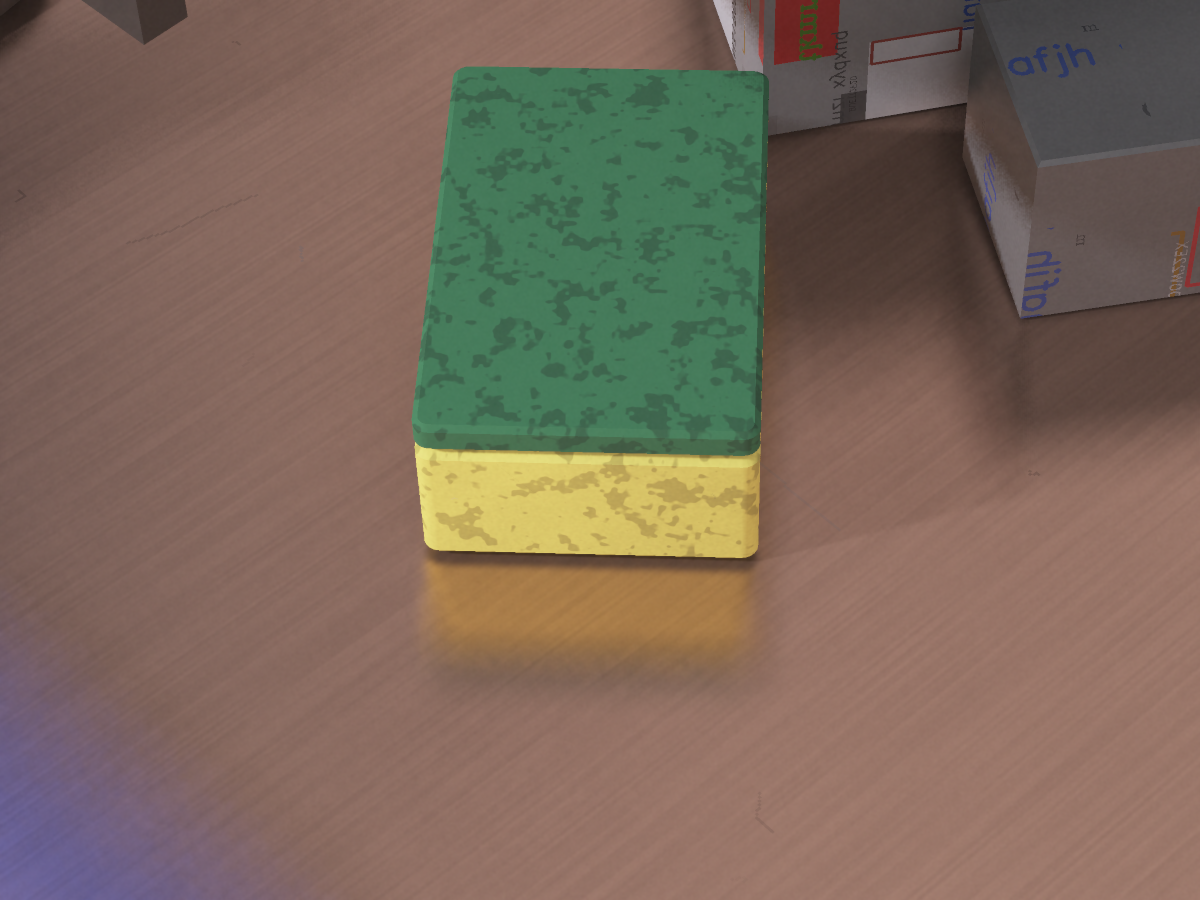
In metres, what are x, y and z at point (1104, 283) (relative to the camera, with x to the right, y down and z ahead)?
(0.091, -0.030, 0.560)

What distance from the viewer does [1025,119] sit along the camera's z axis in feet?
1.78

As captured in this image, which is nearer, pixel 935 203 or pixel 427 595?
pixel 427 595

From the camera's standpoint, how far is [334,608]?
52.5 cm

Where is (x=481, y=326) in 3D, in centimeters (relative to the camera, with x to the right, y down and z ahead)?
(-2.0, -2.1, 52.1)

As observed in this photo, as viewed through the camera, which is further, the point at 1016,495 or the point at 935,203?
the point at 935,203

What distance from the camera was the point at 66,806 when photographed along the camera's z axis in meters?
0.50

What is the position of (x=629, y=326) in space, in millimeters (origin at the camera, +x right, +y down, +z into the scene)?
(5, -21, 520)

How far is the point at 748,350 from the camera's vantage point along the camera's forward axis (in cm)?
51.5

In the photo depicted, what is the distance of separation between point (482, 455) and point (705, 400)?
0.04 metres

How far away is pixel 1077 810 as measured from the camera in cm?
49.5

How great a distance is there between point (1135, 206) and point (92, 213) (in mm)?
195

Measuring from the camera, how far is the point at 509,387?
1.678 feet

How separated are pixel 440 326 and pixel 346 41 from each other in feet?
0.38

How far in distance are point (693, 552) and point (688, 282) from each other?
1.81 inches

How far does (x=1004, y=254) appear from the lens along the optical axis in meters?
0.57

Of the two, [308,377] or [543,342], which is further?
[308,377]

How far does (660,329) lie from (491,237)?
0.04 metres

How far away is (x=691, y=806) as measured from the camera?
0.50 m

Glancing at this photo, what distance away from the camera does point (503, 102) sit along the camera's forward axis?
1.824 feet

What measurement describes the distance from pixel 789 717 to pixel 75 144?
0.630 ft
